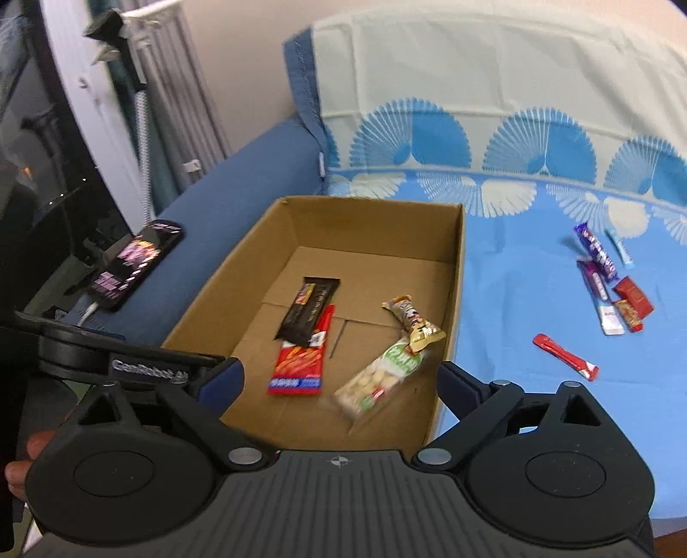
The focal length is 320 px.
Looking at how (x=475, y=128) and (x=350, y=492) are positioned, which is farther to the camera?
(x=475, y=128)

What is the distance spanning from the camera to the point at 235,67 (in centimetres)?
82.3

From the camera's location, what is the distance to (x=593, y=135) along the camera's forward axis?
1.551 feet

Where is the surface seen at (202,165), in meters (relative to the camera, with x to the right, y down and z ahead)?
(-0.463, -0.408, 0.956)

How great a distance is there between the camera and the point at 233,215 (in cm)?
47.7

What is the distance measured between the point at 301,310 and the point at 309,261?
0.126 m

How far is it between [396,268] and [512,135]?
411 millimetres

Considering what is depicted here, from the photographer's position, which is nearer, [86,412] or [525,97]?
[86,412]

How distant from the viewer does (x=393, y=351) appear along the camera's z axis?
1.130 ft

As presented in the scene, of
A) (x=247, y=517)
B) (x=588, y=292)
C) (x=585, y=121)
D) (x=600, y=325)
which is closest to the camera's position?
(x=247, y=517)

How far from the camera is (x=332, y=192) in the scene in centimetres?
74.2

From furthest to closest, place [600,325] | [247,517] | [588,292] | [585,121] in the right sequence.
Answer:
[585,121]
[588,292]
[600,325]
[247,517]

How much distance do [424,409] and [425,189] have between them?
1.656 feet

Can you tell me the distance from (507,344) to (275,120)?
0.937 metres

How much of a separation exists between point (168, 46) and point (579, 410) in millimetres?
1161

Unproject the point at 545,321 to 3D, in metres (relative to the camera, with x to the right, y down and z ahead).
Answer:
(0.291, 0.048, 0.391)

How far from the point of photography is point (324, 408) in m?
0.342

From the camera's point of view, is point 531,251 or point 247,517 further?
point 531,251

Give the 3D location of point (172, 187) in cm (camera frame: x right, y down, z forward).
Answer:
(-51.1, -30.3, 84.9)

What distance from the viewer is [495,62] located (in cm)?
48.1

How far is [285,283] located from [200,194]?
0.219m

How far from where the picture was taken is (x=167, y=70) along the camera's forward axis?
0.707 metres

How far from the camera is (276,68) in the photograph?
0.794 metres
